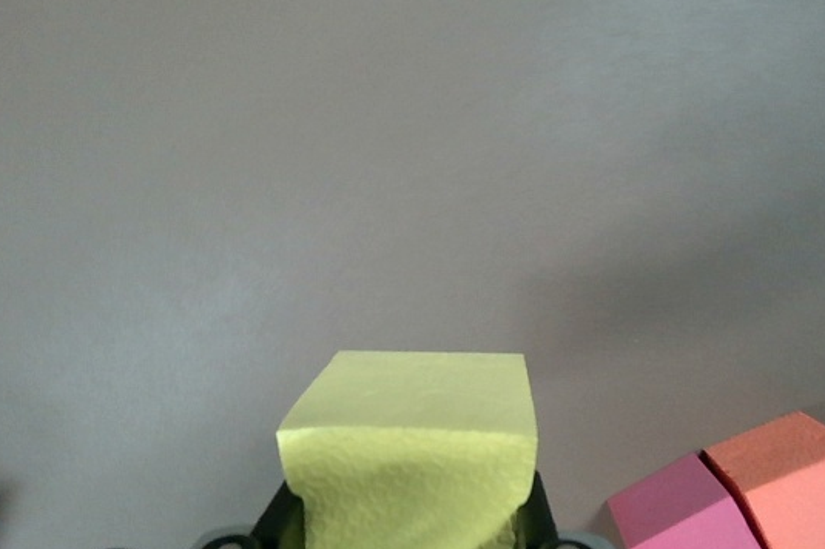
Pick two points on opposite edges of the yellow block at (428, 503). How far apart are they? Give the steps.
Real span ≈ 5.1 cm
Edges: (306, 503), (521, 503)
Span in pixels = 521 - 306 = 215 px
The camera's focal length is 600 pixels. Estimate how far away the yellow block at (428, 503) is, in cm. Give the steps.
Distance from the camera = focal length · real span / span in pixels = 600 · 5.1 / 215 = 14.2 cm
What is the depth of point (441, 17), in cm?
33.5
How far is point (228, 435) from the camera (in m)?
0.371
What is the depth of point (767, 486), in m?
0.293
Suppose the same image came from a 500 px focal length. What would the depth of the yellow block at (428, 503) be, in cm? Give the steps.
Distance from the camera = focal length · real span / span in pixels = 500 · 5.1 / 215 = 11.9 cm
